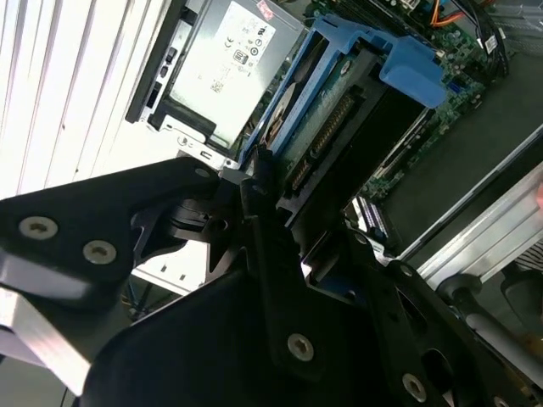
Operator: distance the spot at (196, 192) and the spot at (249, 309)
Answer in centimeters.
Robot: 4.3
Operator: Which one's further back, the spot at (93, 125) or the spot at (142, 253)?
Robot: spot at (93, 125)
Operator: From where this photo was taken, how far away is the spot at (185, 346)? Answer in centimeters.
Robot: 6.2
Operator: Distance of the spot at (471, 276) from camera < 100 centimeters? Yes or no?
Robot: yes
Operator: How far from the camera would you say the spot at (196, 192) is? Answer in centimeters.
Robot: 10.4
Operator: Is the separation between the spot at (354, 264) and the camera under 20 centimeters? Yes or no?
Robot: yes
